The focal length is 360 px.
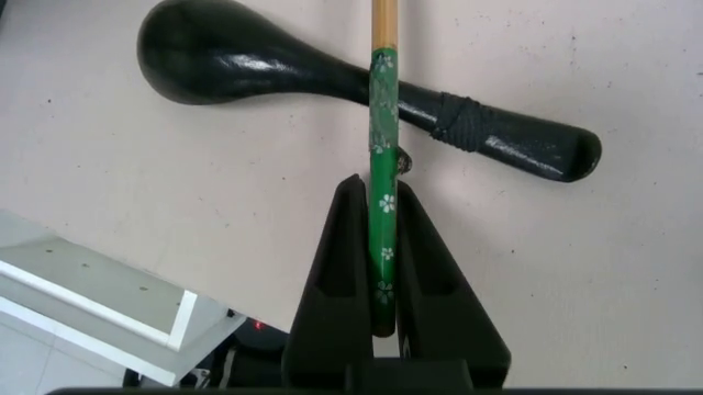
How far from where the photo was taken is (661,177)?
0.11 metres

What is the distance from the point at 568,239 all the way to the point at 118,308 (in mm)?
538

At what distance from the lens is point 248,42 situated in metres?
0.11

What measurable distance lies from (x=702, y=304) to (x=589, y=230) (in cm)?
3.8

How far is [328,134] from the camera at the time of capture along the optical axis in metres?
0.12

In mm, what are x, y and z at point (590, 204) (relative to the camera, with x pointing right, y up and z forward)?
(75, -2, 112)

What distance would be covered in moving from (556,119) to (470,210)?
4.0 cm

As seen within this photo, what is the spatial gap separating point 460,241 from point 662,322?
6.4 cm

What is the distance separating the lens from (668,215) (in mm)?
109

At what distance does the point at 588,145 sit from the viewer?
10.9 centimetres

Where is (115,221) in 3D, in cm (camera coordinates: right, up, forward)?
(-8.5, -0.9, 12.9)

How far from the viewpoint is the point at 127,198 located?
12.9 cm

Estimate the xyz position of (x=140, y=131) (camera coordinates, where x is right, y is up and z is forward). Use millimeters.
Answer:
(-76, 24, 129)

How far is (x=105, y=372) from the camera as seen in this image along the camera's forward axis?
0.99 meters

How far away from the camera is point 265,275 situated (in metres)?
0.12

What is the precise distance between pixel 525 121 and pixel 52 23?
0.17 metres

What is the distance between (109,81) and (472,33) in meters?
0.13

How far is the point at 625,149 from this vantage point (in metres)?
0.11
